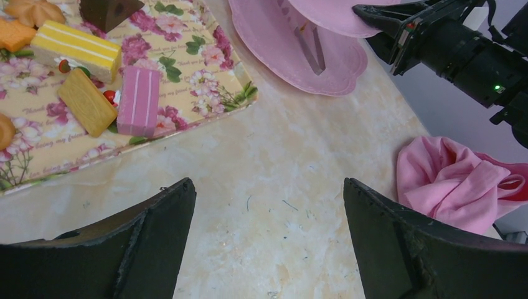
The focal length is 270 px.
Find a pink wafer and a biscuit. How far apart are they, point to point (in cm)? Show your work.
Pink wafer: pixel (139, 100), depth ≈ 25.7 cm
Biscuit: pixel (87, 101), depth ≈ 23.9 cm
Gap in the image plane ≈ 3.9 cm
Depth gap = 25.7 − 23.9 = 1.8 cm
Straight-line distance = √(gap in the image plane² + depth gap²) = √(3.9² + 1.8²) = 4.3 cm
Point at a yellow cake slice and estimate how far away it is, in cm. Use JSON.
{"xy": [76, 50], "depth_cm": 24.5}
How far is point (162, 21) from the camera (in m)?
0.339
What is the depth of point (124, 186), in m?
0.252
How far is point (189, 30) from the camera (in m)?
0.354
